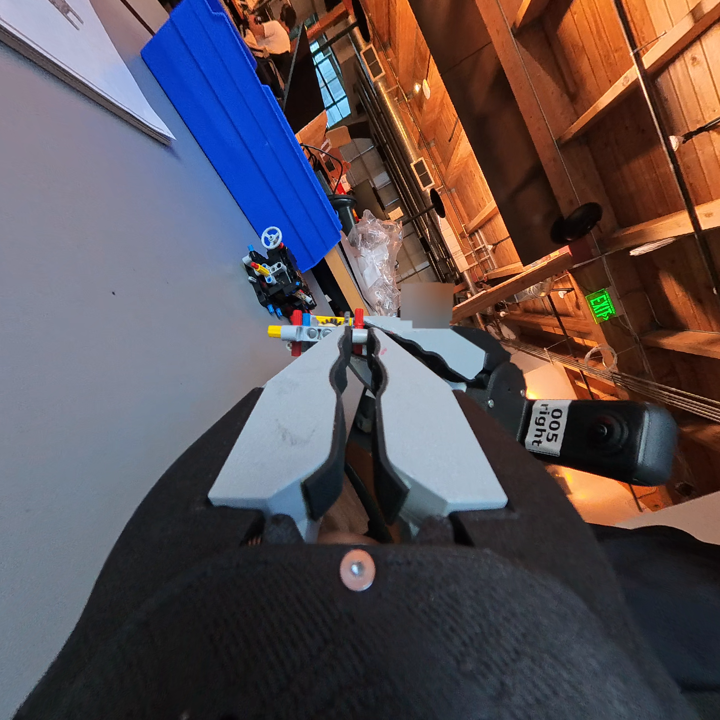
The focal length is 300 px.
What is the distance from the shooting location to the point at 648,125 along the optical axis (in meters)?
2.64

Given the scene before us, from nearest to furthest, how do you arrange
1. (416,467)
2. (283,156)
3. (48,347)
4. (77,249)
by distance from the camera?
(416,467)
(48,347)
(77,249)
(283,156)

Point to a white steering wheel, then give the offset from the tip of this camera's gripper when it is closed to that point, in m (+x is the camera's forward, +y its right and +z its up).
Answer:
(271, 236), offset (0.156, -0.090, 0.111)

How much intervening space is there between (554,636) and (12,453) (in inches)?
5.67

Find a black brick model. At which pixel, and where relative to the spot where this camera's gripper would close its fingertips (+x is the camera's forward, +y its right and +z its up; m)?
(276, 276), offset (0.173, -0.089, 0.074)

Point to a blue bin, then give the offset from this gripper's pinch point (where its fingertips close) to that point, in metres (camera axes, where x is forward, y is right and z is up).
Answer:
(241, 128), offset (0.206, -0.140, 0.259)

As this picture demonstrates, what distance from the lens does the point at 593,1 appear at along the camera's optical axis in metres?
2.62

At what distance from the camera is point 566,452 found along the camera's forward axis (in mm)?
193

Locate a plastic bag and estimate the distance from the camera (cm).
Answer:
[374, 249], 77.5 cm

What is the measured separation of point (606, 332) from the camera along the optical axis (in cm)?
372.8

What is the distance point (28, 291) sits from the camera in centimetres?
11.8

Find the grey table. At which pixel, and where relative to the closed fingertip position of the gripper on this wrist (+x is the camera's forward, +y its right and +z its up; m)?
[97, 311], offset (-0.011, -0.122, 0.008)

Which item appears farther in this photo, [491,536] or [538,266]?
[538,266]

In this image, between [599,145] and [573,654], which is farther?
[599,145]

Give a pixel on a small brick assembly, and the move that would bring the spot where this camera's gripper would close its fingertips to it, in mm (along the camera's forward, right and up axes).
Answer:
(308, 332), offset (-3, -25, -1)

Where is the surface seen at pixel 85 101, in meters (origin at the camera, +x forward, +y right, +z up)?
(0.206, -0.187, 0.176)

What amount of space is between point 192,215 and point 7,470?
249 mm

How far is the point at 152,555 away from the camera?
55 millimetres

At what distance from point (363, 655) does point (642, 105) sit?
164.47 inches

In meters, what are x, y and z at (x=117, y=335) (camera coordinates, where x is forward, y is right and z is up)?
(0.145, -0.116, 0.012)

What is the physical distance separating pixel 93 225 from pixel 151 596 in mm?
192

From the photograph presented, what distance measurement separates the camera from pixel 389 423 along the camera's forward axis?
8.2 cm

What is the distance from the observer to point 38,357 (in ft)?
0.36
